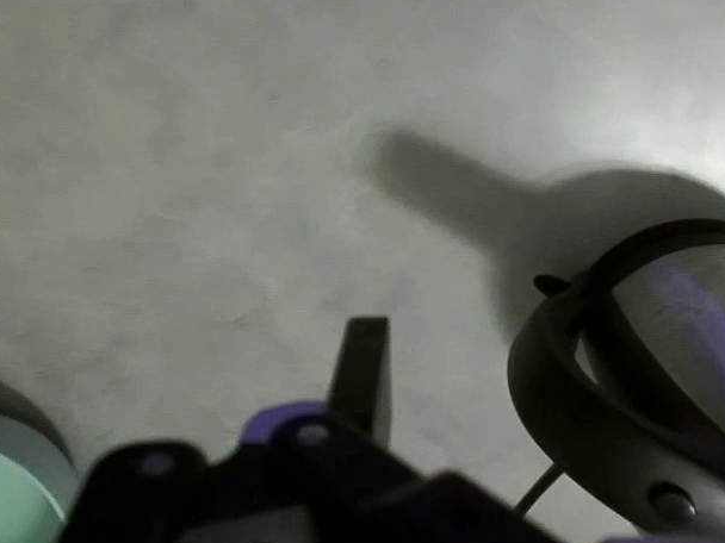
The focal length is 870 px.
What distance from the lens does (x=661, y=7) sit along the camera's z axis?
476mm

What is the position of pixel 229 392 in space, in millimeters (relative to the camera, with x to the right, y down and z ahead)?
(-85, 79, 590)

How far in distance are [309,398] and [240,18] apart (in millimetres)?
244

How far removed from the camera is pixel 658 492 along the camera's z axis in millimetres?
340

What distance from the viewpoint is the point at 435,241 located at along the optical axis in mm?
540

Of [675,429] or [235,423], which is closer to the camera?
[675,429]

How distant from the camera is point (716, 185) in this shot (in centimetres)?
51.2

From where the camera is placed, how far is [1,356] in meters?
0.595

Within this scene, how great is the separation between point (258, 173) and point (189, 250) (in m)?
0.067

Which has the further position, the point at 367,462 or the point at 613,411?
the point at 613,411

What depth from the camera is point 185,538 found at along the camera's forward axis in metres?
0.105

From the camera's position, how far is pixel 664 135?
50.3cm

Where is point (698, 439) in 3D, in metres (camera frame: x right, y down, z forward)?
(0.140, 0.071, 0.352)

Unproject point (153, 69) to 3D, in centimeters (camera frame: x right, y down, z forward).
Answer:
(-11.8, -11.6, 51.6)

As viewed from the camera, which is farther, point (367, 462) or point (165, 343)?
point (165, 343)

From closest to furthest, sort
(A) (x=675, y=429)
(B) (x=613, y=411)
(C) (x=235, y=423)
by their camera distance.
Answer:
(B) (x=613, y=411), (A) (x=675, y=429), (C) (x=235, y=423)

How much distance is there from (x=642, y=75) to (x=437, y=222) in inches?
5.90

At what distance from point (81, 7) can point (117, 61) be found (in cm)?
3.3

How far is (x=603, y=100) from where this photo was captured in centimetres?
49.9

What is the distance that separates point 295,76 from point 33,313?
0.228 m

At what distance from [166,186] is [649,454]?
1.087 feet

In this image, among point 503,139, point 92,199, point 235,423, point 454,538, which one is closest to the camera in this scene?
point 454,538

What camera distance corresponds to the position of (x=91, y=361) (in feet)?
1.937
